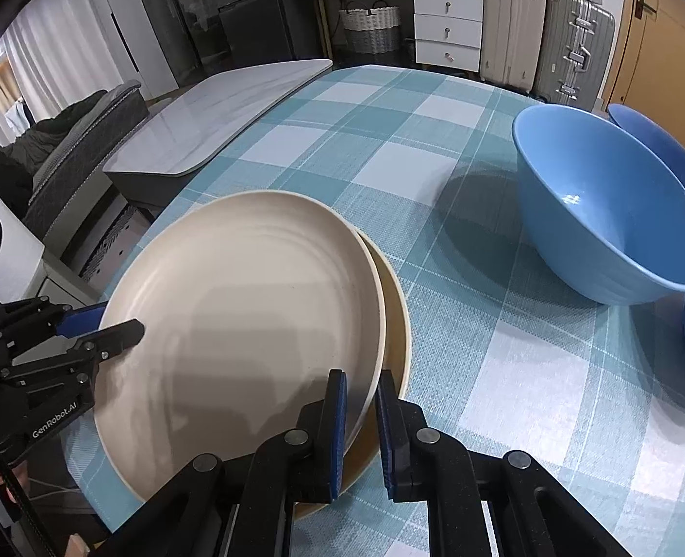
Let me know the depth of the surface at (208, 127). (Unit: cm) around 57.1 cm
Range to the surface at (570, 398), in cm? around 12.9 cm
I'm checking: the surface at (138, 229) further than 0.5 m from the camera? yes
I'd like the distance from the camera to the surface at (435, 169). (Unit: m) around 0.244 m
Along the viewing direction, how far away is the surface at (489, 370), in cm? around 15.0 cm
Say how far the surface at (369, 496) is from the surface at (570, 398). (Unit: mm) around 132 mm
